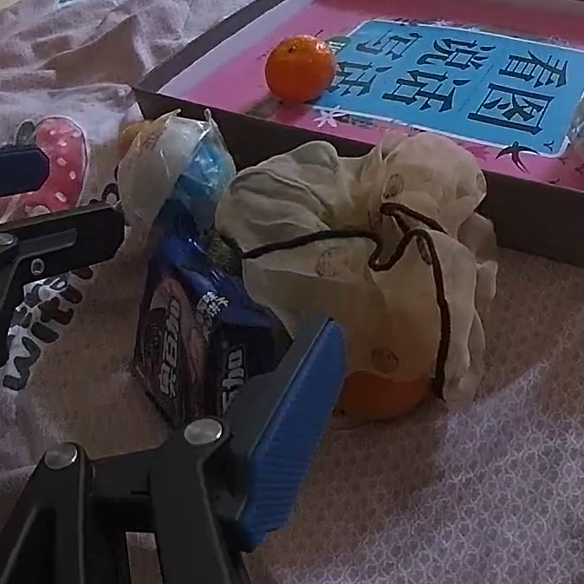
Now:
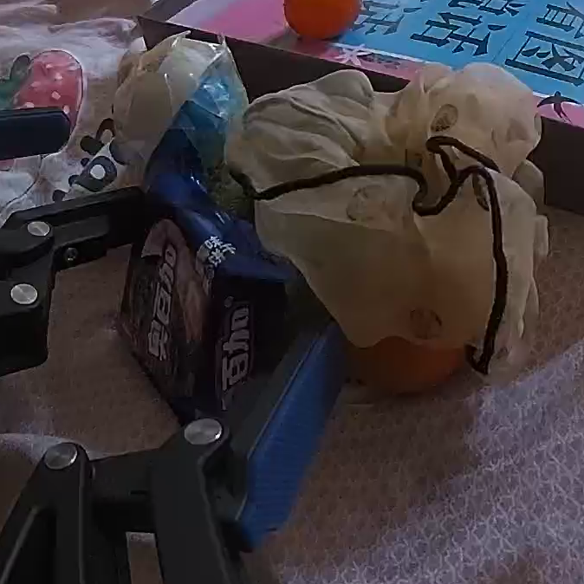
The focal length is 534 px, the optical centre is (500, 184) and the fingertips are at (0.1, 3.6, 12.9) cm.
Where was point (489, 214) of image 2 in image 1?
[431, 268]
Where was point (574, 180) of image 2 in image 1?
[523, 225]
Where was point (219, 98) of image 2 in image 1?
[209, 170]
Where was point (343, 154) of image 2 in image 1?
[314, 218]
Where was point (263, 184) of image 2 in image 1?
[249, 245]
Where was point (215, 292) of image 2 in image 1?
[213, 337]
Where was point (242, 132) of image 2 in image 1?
[229, 200]
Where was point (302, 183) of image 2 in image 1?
[280, 245]
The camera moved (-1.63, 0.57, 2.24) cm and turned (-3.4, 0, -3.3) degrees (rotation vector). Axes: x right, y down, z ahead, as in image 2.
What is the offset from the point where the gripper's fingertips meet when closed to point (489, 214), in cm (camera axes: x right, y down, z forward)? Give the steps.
Match in image 1: (431, 268)
Lens distortion: small
With the camera's turn undone = (431, 268) rotated by (3.4, 0, 3.3) degrees = (428, 232)
Shift in x = 428 - 489 = -61 px
Pixels from centre = 428 - 500 = -72 px
Depth = (focal length * move right - pixels from centre * move ahead) / shift = (534 * (-1.63) - (-72) * 2.24) / (-61) = (-870.42 - (-161.28)) / (-61) = -709.14 / (-61) = 11.6 cm
Right of the camera = (x - centre x) * depth / focal length = (489 - 500) * 11.6 / 534 = -0.2 cm
Down from the camera = (y - centre y) * depth / focal length = (214 - 184) * 11.6 / 534 = 0.7 cm
From the fingertips = (right, down, depth) - fingertips = (-0.2, 0.7, 11.6) - (0.1, 3.6, 12.9) = (-0.3, -2.9, -1.3) cm
Is that point where the fingertips would close? no
